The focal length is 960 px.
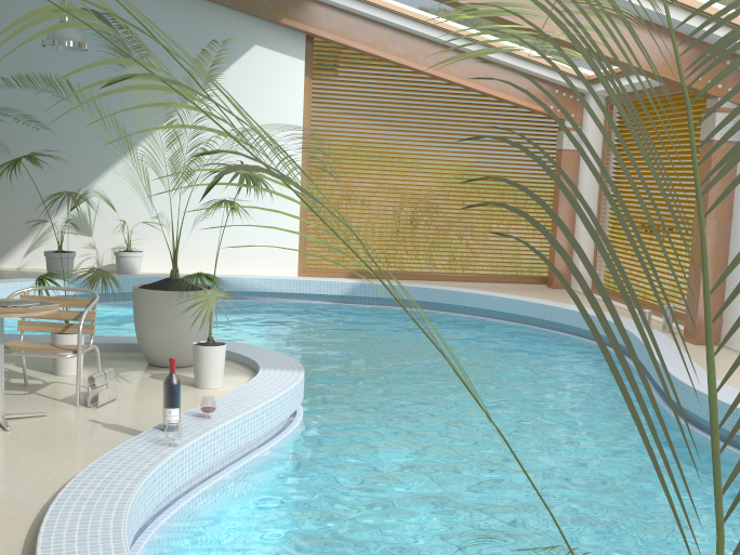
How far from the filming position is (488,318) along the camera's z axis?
522 inches

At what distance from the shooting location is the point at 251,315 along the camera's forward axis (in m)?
12.7

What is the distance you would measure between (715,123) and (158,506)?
7.21 metres

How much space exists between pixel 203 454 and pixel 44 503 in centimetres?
117

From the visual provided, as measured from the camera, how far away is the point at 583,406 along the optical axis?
823 centimetres

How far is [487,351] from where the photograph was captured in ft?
35.3

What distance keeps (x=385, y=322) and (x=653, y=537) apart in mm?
7514

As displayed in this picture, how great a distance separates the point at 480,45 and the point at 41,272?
7.18m

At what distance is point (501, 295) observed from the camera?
13.2 m

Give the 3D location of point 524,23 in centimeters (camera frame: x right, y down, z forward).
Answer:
(154, -253, 956)

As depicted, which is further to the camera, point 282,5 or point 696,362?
point 282,5

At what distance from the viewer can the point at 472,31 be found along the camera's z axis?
14.2m

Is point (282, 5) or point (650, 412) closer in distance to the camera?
point (650, 412)

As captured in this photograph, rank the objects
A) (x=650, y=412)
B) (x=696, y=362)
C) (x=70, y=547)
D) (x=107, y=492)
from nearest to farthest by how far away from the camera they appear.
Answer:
(x=70, y=547)
(x=107, y=492)
(x=650, y=412)
(x=696, y=362)

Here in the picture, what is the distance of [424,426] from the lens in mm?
7340

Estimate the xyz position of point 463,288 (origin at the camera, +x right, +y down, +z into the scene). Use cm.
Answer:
(143, 17, 1461)

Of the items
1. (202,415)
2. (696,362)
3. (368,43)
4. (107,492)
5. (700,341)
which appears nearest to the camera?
(107,492)

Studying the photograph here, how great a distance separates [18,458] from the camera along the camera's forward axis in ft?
17.6

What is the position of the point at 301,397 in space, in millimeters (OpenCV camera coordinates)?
(-523, 920, 7365)

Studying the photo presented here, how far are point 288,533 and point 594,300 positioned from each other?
4.24 meters

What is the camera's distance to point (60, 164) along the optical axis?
1429 cm

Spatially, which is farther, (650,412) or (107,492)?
(650,412)

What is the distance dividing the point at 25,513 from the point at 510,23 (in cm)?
695
